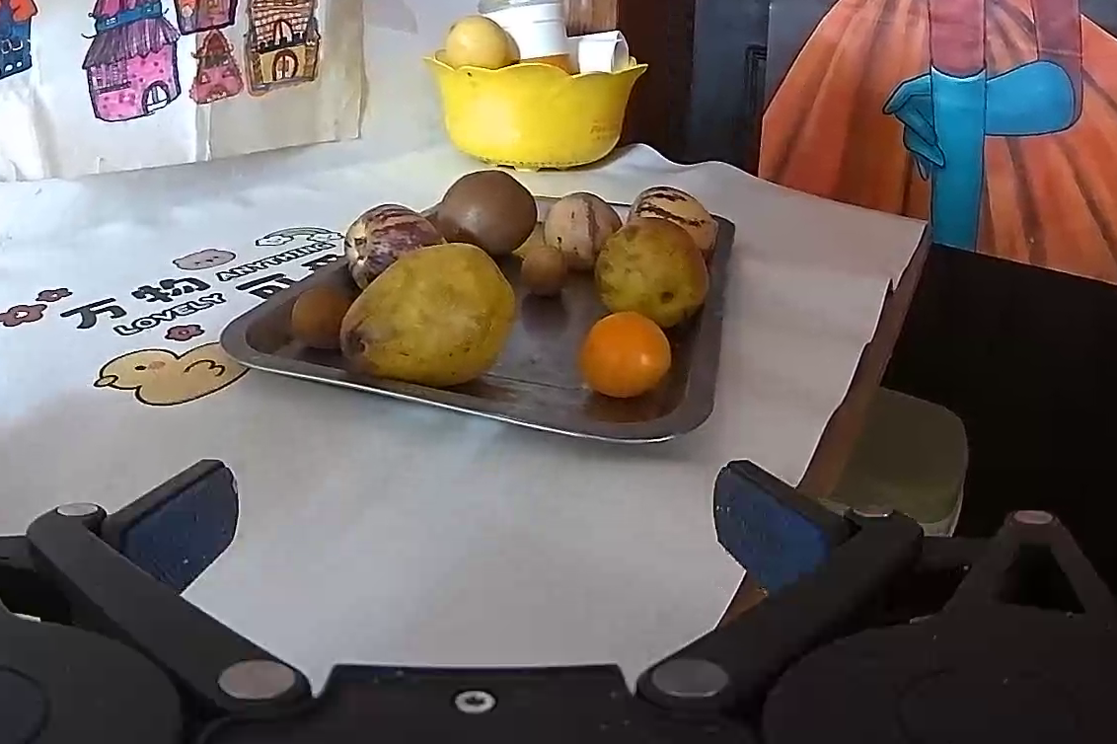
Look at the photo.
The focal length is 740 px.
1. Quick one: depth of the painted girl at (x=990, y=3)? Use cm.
Around 68.2 cm
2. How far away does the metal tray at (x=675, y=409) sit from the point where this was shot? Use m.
Around 0.256 m
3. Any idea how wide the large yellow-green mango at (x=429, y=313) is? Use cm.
Around 6.1 cm
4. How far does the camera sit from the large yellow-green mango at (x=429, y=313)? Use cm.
Around 27.2 cm
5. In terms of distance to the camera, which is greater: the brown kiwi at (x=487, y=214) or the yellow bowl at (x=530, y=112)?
The yellow bowl
